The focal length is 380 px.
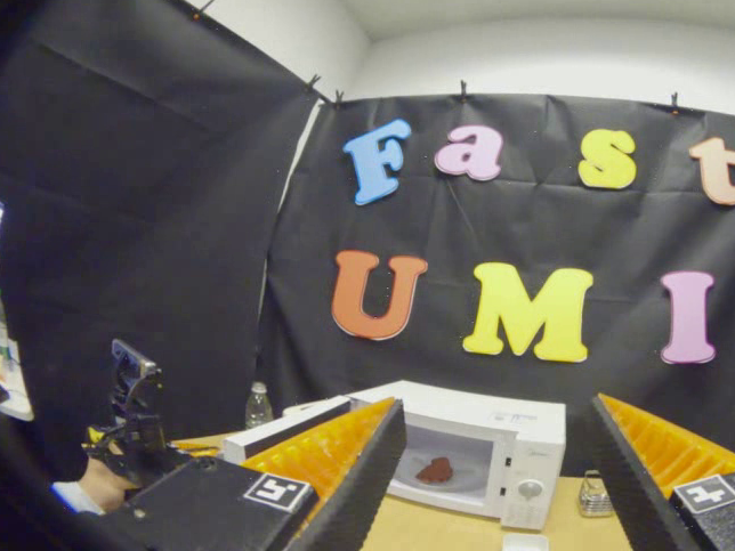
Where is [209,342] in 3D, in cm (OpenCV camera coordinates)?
(-56.6, 25.8, 116.7)

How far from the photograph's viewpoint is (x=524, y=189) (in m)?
1.037

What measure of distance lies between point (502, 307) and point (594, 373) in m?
0.344

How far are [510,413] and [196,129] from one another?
151.1 centimetres

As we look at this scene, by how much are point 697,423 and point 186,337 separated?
1.628 metres

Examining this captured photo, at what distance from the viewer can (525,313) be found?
95.1 cm

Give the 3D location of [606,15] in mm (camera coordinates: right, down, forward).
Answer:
(1359, -1979, 1389)

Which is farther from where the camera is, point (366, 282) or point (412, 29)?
point (412, 29)

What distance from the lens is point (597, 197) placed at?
3.000ft

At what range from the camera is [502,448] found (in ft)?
1.725

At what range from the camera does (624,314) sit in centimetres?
80.3

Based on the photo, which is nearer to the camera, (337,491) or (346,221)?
(337,491)

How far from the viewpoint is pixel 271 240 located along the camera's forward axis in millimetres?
1383

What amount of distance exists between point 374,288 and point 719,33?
2.726m

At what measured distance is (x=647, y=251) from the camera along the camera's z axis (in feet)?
2.631

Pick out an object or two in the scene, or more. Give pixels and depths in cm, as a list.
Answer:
- microwave (483,454): 71.0 cm
- food (436,470): 68.7 cm

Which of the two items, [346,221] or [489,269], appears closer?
[489,269]

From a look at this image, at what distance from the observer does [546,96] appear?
3.481ft
